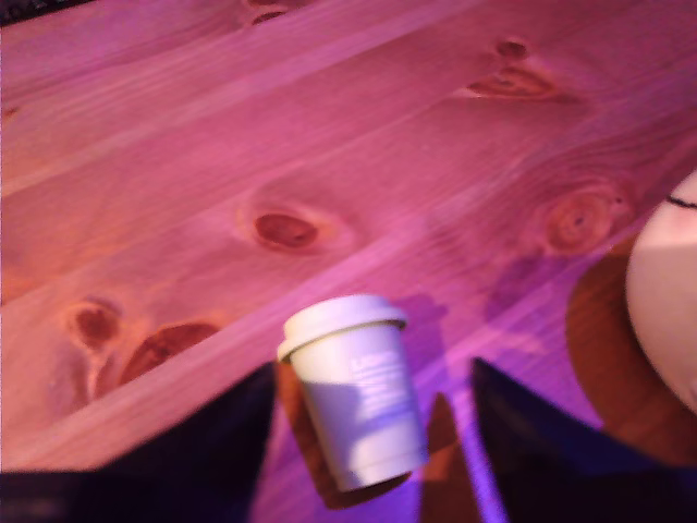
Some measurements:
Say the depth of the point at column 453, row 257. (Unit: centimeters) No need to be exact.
approx. 17cm

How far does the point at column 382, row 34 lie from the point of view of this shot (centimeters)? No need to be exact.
approx. 23cm

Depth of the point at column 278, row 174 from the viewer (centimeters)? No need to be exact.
approx. 19cm

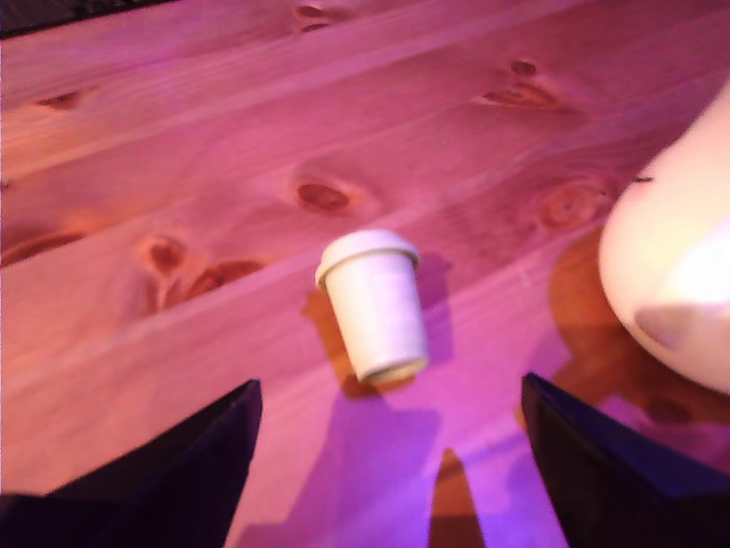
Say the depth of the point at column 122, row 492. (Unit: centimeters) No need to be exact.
approx. 8cm

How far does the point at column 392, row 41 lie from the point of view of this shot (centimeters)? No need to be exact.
approx. 28cm

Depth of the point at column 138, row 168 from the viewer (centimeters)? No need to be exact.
approx. 22cm

